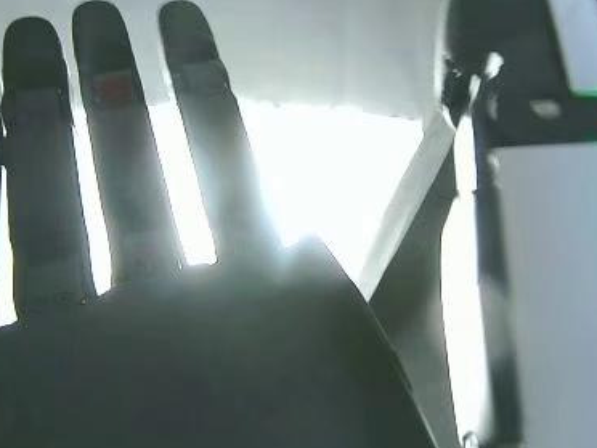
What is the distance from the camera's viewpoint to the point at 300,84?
0.439 m

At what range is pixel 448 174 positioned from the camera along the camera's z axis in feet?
1.923

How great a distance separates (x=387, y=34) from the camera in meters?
0.472

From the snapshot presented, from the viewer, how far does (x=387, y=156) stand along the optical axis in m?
0.523

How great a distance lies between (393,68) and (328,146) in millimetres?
98

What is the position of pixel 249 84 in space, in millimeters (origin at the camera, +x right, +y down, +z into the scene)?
(-40, -115, 418)

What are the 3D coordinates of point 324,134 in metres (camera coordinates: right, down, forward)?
(0.024, -0.083, 0.471)

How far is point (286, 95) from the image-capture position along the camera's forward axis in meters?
0.437

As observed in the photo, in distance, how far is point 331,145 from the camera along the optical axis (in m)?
0.480

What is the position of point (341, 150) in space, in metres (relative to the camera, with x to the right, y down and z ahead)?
(0.040, -0.070, 0.489)

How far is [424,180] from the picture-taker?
572mm

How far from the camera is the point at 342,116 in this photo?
473 millimetres

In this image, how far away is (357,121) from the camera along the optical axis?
0.482 metres
